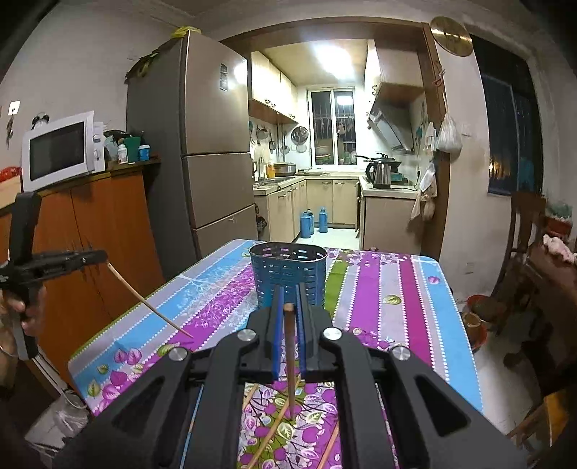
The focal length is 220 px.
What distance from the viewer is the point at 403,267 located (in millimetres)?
603

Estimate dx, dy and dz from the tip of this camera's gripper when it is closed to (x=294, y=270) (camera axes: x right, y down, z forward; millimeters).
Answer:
(7, 21, 267)

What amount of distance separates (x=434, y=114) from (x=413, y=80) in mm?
368

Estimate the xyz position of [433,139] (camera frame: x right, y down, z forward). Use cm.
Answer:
(96.5, -66.4, 114.6)

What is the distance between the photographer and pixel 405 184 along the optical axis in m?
2.011

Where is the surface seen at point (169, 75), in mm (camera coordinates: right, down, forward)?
(-607, -825, 761)

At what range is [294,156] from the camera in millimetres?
3483

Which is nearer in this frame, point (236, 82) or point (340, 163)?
point (236, 82)

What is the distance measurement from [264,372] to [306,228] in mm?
2971

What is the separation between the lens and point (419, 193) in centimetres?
136.4

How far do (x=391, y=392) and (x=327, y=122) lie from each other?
3.840 metres

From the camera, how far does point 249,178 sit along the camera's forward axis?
4.543ft

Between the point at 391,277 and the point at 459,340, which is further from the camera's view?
the point at 391,277

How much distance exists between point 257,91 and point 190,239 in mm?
1657

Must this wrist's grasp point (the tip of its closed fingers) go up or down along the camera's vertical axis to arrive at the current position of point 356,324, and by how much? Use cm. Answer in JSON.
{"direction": "down", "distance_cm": 13.6}

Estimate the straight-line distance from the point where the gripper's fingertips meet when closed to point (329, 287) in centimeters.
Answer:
43.5

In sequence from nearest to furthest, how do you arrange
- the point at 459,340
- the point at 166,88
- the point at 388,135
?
the point at 459,340 → the point at 166,88 → the point at 388,135

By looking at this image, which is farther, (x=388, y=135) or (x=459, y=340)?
(x=388, y=135)

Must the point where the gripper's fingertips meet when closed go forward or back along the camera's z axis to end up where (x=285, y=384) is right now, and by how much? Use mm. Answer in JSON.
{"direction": "forward", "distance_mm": 163}

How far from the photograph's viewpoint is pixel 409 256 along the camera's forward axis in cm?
66.5

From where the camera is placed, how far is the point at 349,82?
9.189 feet

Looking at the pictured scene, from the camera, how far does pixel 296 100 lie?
10.218ft

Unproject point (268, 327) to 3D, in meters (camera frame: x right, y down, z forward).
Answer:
(-0.009, 0.036, 0.086)

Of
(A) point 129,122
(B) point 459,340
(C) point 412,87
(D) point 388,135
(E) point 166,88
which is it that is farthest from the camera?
(D) point 388,135

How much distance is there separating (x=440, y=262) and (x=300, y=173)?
2.552m

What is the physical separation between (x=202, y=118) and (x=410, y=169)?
205.3cm

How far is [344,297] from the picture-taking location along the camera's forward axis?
0.497 metres
